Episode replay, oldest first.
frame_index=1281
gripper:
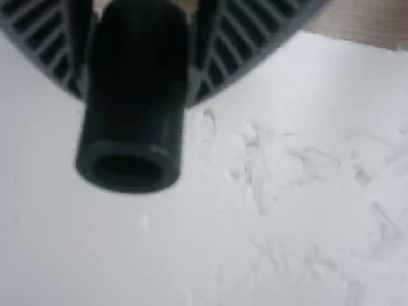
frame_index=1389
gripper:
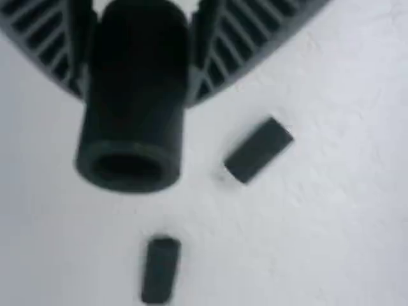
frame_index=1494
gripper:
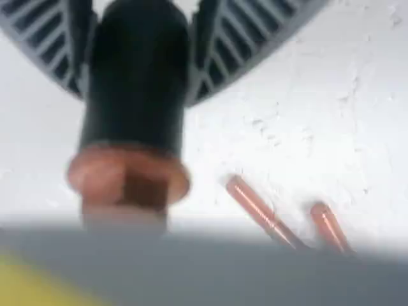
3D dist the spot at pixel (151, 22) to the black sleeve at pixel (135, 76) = 26 mm
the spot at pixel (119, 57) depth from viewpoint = 108 mm
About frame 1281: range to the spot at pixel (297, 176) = 211 mm
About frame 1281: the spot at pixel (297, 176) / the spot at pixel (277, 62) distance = 82 mm
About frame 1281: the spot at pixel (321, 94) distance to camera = 192 mm
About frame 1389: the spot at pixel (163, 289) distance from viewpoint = 262 mm
